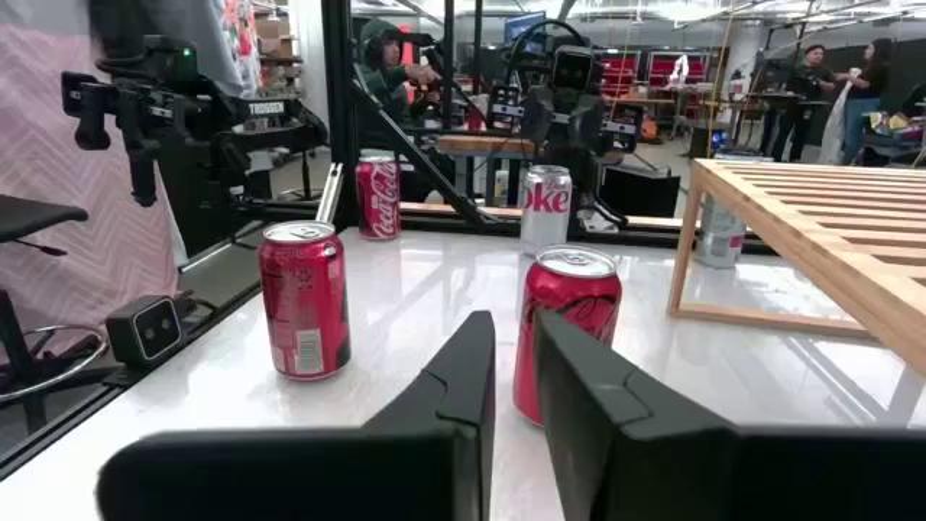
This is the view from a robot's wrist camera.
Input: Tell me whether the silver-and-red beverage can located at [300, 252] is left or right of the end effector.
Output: left
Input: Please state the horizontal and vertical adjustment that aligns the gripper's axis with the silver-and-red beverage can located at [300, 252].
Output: 13.1 cm left, 6.1 cm down
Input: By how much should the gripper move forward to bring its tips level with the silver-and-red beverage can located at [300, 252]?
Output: 23.4 cm
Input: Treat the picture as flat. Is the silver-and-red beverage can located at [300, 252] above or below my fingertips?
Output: above
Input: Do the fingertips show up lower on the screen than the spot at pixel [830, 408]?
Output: no
